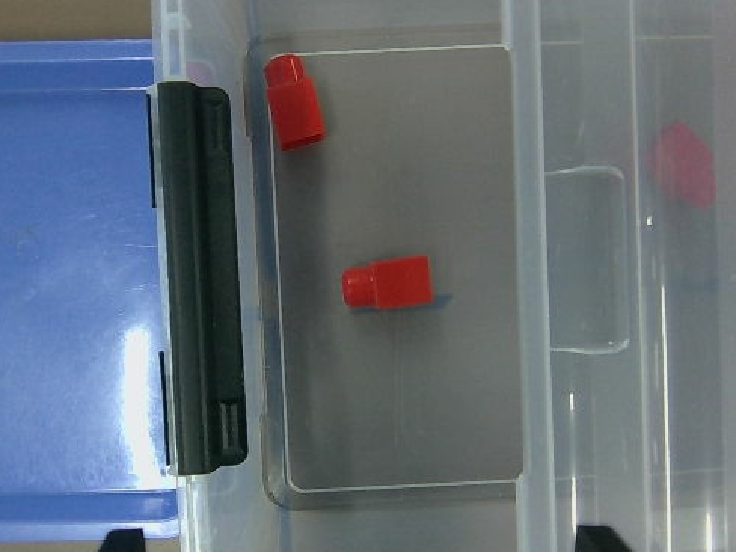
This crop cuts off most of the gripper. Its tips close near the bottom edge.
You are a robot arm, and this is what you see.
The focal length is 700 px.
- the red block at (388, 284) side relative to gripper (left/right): right
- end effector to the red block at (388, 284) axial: 12 inches
